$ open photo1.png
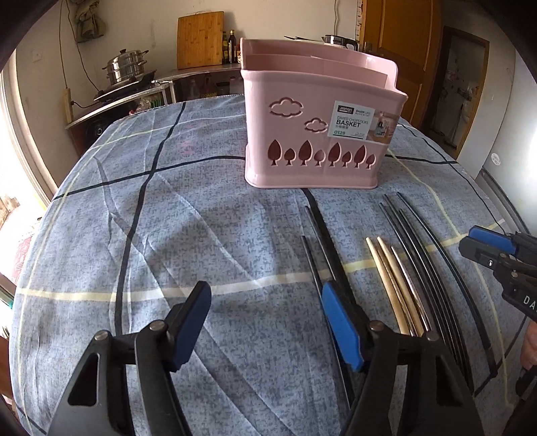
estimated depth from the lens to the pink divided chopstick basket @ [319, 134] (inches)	6.2
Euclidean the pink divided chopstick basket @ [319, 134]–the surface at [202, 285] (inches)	5.7
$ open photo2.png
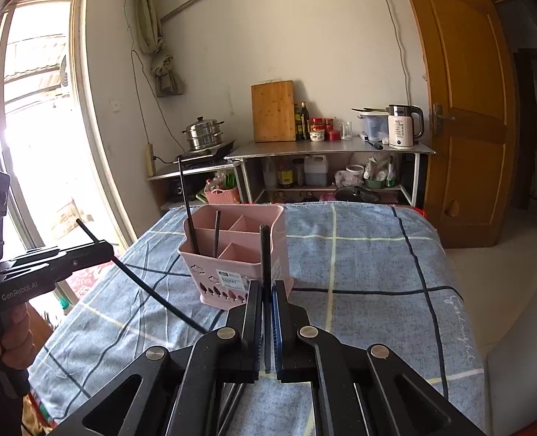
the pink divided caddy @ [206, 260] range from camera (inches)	11.7
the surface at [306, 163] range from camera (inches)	59.9
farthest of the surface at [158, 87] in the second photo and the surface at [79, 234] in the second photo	surface at [79, 234] in the second photo
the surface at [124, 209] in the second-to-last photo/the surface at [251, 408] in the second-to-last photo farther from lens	surface at [124, 209] in the second-to-last photo
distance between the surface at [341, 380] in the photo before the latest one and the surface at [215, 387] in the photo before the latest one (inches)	2.9
